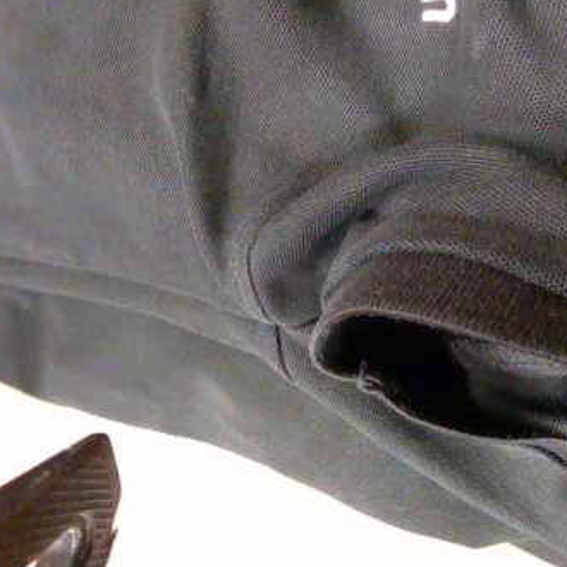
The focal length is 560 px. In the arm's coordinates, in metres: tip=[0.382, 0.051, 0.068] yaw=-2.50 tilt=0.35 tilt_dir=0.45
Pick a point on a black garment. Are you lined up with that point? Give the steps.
Black garment: at (390, 249)
Where the gripper would land: (451, 296)
Error right in the picture ~ -0.009 m
Error up in the picture ~ 0.023 m
Picture right, in the arm's axes = (cos(yaw), sin(yaw)) = (cos(-2.50), sin(-2.50)) = (-0.801, -0.598)
Picture up, in the arm's axes = (-sin(yaw), cos(yaw)) = (0.598, -0.801)
Move = error right * picture right + error up * picture up = -0.009 * (-0.801, -0.598) + 0.023 * (0.598, -0.801) = (0.021, -0.013) m
New position = tip + move = (0.382, 0.051) + (0.021, -0.013) = (0.403, 0.038) m
Length of the move = sqrt(0.021**2 + (-0.013)**2) = 0.025 m
Lined up (within 0.02 m)? 0.025 >= 0.02, so no
